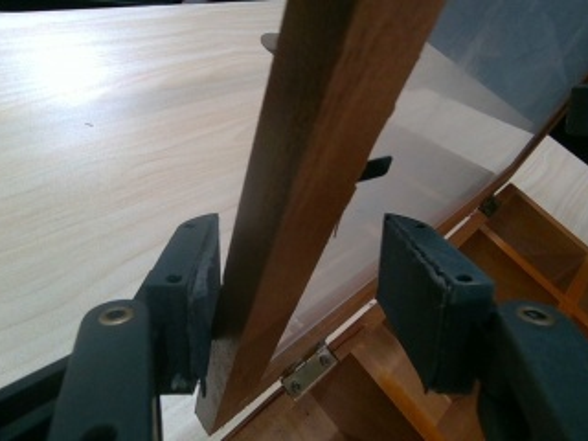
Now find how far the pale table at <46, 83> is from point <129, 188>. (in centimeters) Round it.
10 cm
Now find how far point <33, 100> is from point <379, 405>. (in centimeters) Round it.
26 cm
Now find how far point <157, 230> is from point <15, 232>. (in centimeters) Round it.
7 cm
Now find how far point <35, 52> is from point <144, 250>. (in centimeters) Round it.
18 cm
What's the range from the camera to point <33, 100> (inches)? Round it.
10 in
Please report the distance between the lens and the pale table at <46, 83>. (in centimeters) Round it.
25 cm
